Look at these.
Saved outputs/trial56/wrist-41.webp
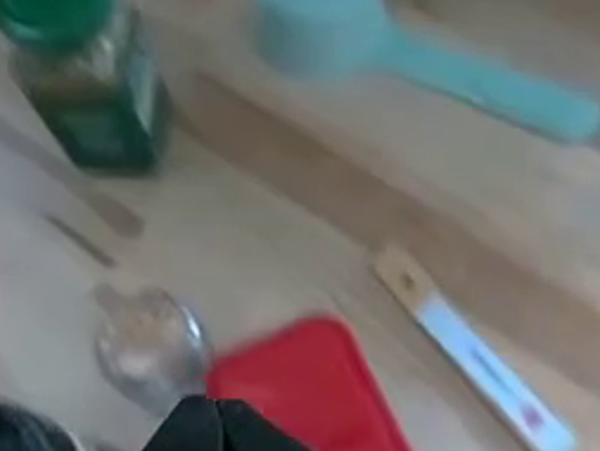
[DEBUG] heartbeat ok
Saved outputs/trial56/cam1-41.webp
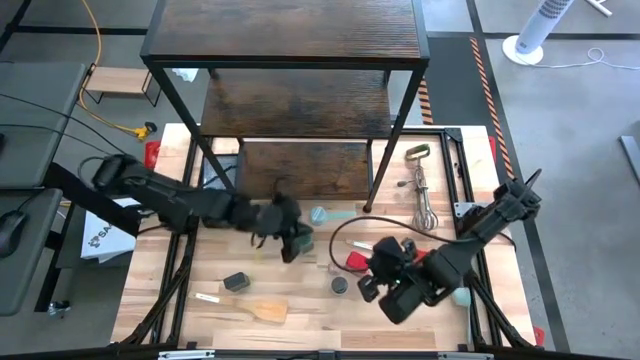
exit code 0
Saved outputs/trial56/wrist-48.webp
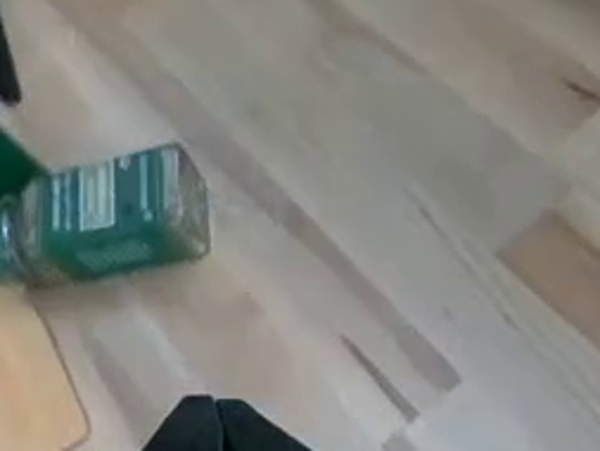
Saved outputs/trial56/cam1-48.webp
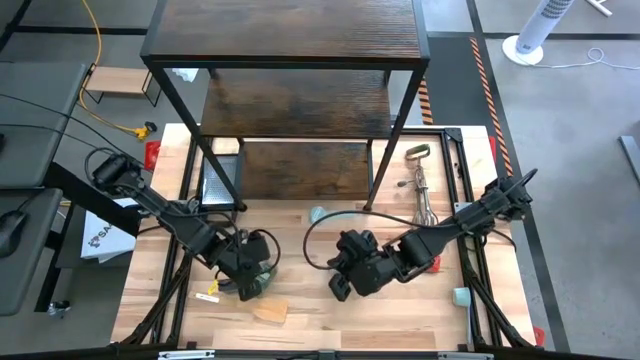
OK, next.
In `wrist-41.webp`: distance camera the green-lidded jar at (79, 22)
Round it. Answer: 26cm
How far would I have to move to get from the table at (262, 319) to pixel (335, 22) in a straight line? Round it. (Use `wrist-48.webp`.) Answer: 16cm
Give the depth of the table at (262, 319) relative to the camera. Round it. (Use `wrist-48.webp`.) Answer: 35cm
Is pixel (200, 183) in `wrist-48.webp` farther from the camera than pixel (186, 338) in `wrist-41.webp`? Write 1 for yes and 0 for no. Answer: 1
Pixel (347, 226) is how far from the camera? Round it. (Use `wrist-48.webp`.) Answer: 36cm
